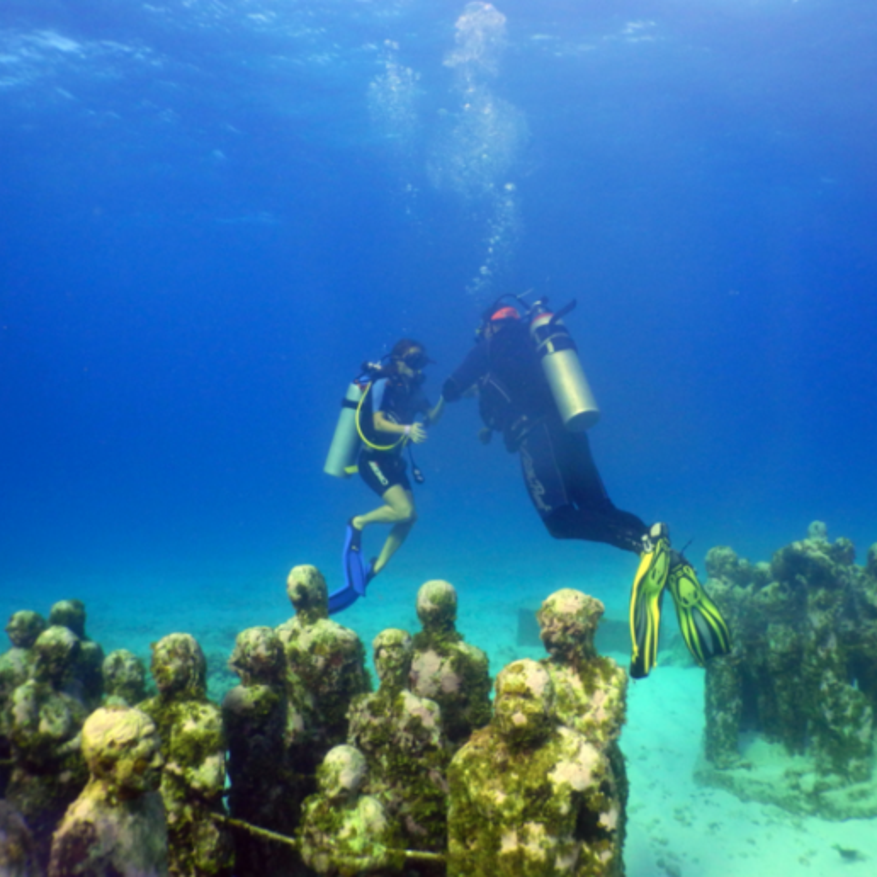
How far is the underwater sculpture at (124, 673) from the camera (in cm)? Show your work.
Edges: (124, 648), (124, 704)
True span ~ 31.0 cm
Span in pixels = 704 - 648 = 56 px
Focal length ~ 600 px
Depth = focal length * true span / span in pixels = 600 * 31.0 / 56 = 332.1 cm
